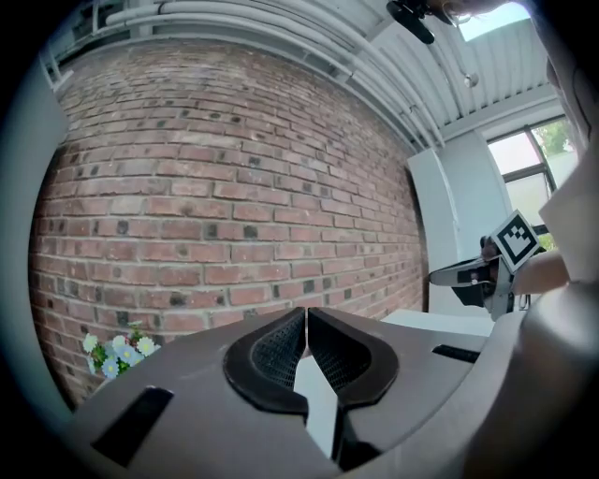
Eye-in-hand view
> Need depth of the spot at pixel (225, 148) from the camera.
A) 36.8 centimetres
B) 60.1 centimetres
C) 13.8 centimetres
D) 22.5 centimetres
A
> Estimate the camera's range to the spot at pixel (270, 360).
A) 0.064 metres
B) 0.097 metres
A
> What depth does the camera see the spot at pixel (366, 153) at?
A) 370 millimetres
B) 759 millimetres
B
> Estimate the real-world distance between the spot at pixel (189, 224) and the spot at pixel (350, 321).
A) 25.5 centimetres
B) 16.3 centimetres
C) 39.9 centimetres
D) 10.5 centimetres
C
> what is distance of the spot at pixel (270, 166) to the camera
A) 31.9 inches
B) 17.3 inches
B
